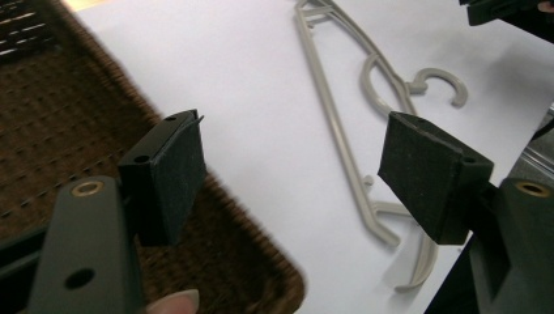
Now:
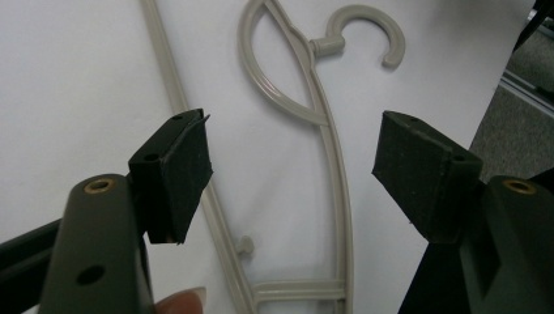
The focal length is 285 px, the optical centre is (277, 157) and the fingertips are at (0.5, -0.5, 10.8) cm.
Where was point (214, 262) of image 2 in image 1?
[346, 188]
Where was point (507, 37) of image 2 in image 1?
[541, 103]
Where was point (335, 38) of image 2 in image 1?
[421, 83]
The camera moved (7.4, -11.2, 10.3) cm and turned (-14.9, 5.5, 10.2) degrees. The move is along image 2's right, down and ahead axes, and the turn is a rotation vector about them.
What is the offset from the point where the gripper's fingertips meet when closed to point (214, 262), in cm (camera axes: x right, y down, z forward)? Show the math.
Match in image 1: (346, 188)
Lens distortion: small
Corrected for the turn = (346, 188) rotated by (14.9, -5.5, -10.2) degrees = (316, 104)
Shift in y = 104 - 262 = -158 px
Pixels from centre = 104 - 157 = -53 px
Depth = (focal length × move down - pixels from centre × move ahead) / shift = (285 × (-11.2) - (-53) × 10.3) / (-158) = (-3192 - (-545.9)) / (-158) = -2646.1 / (-158) = 16.7 cm
Right of the camera = (x - centre x) × depth / focal length = (214 - 277) × 16.7 / 285 = -3.7 cm
Down from the camera = (y - centre y) × depth / focal length = (262 - 157) × 16.7 / 285 = 6.2 cm
From the fingertips = (right, down, depth) - fingertips = (-3.7, 6.2, 16.7) - (0.5, -0.5, 10.8) = (-4.2, 6.7, 5.9) cm
Is that point where the fingertips would close? no
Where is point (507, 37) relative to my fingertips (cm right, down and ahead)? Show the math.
Match in image 1: (541, 103)
Lens distortion: small
Corrected for the turn = (541, 103) rotated by (14.9, -5.5, -10.2) degrees = (498, -18)
Shift in y = -18 - 37 = -55 px
Pixels from centre = -18 - 157 = -175 px
Depth = (focal length × move down - pixels from centre × move ahead) / shift = (285 × (-11.2) - (-175) × 10.3) / (-55) = (-3192 - (-1802.5)) / (-55) = -1389.5 / (-55) = 25.3 cm
Right of the camera ≈ 20.7 cm
Down from the camera ≈ -10.8 cm
From the fingertips = (right, down, depth) - fingertips = (20.7, -10.8, 25.3) - (0.5, -0.5, 10.8) = (20.2, -10.3, 14.5) cm
Is that point where the fingertips would close? no
